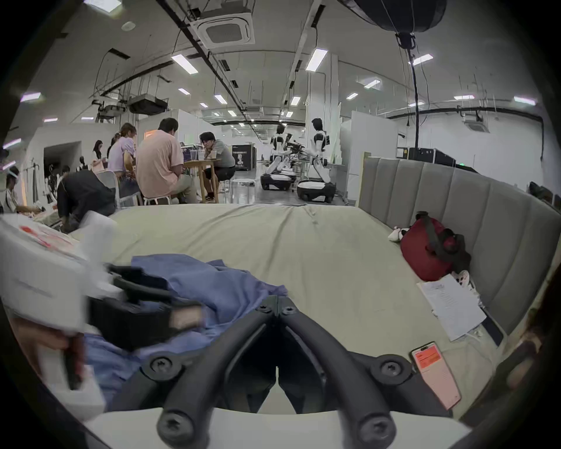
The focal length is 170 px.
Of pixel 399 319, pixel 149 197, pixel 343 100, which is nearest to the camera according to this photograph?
pixel 399 319

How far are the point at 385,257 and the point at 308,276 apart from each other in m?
0.298

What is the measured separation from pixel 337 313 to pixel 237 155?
25.895 feet

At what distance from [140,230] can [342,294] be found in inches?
32.20

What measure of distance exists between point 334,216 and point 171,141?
1.531 metres

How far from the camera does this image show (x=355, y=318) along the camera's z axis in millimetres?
284

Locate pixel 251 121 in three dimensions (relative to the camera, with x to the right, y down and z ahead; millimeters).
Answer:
(-1358, -4847, 6807)

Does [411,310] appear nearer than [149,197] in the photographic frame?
Yes

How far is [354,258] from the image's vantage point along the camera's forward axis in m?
0.490

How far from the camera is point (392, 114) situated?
5264mm

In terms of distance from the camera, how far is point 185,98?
5.156 meters

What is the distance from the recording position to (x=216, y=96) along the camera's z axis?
210.62 inches

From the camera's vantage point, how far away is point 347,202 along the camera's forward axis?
2948 mm

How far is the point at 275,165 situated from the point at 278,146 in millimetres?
458

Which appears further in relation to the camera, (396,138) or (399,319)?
(396,138)

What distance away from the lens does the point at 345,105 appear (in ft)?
17.148

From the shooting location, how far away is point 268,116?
692.8 cm

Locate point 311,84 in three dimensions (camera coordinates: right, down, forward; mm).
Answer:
(1096, -4887, 4410)

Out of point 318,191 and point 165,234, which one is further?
point 318,191

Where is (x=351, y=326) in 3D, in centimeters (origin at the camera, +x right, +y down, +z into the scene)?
(13.8, 19.9, 26.7)

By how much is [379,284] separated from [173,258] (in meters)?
0.579

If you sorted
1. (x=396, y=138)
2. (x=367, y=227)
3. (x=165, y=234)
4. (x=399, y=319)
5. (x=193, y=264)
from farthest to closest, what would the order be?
(x=396, y=138) > (x=367, y=227) > (x=165, y=234) > (x=193, y=264) > (x=399, y=319)

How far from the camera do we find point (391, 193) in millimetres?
698
